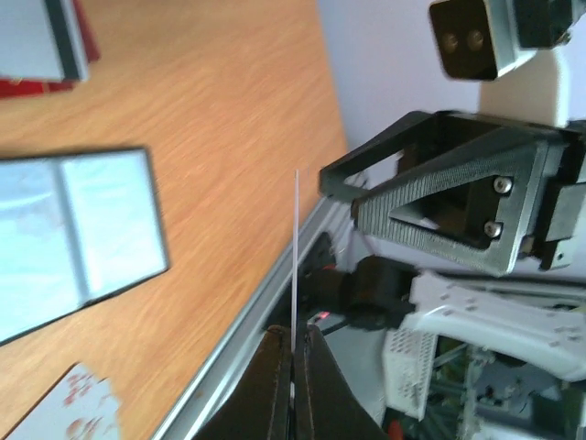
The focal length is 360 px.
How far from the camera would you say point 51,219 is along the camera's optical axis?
215 millimetres

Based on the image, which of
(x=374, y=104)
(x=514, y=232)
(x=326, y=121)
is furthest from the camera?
(x=374, y=104)

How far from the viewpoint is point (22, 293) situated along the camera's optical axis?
20.1cm

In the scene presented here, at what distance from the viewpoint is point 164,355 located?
307mm

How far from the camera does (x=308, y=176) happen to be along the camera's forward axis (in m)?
0.53

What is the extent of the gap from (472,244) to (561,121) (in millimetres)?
70

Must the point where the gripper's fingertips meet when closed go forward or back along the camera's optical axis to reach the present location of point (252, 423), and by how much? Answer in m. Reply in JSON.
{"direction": "back", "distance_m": 0.042}

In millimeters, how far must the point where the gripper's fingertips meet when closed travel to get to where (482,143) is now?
119

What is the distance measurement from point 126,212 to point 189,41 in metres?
0.17

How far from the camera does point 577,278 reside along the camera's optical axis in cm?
60.9

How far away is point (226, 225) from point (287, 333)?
29.4 centimetres

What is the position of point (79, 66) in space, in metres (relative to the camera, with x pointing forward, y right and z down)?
(0.231, -0.137, -0.098)

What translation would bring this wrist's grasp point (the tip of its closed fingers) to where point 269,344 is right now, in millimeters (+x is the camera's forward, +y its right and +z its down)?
(-16, -5, -6)

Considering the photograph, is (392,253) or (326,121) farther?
(392,253)

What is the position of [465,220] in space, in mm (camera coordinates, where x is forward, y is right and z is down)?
(173, 85, 2)

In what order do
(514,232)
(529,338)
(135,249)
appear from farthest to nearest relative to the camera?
1. (529,338)
2. (135,249)
3. (514,232)

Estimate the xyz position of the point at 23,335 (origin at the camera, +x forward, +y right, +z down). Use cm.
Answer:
(21.0, -15.8, 7.0)

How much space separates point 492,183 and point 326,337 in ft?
1.56

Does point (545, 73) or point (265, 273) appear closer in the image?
point (545, 73)

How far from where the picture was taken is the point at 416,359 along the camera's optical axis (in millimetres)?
769

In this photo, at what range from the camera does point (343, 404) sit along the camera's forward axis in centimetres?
5.7

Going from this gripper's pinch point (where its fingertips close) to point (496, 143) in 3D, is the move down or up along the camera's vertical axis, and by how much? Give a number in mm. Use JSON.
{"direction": "up", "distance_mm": 65}

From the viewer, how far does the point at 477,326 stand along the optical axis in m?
0.39

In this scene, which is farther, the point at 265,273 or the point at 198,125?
the point at 265,273

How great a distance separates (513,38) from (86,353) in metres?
0.31

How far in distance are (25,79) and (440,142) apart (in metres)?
0.24

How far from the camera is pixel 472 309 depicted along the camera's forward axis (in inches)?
15.67
